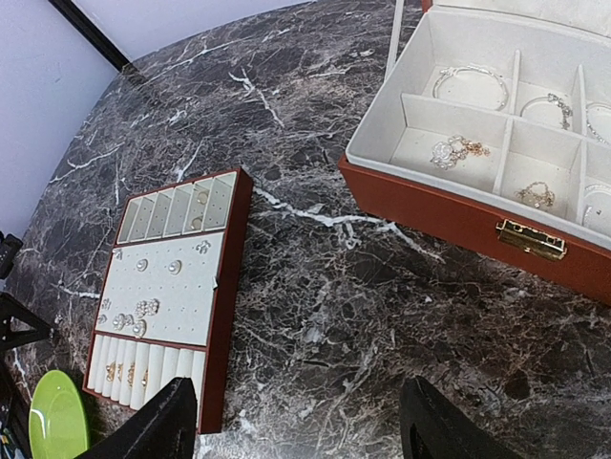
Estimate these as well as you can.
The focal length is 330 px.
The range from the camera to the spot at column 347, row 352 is 19.5 centimeters.
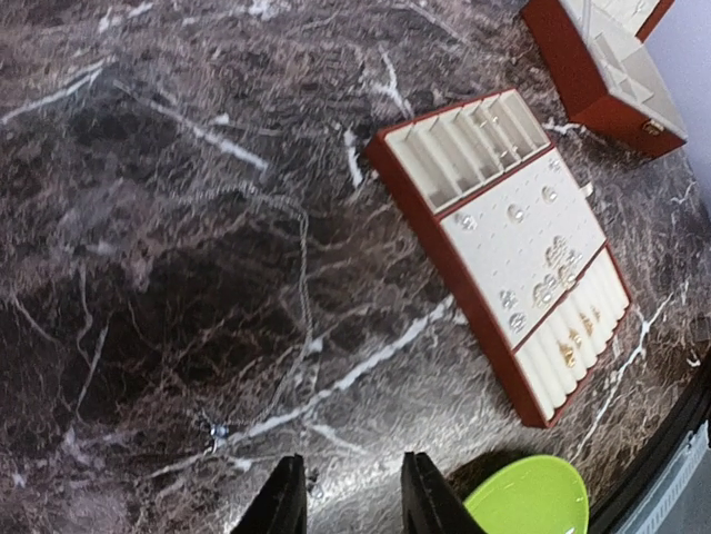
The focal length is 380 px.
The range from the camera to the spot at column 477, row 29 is 31.5 centimeters.
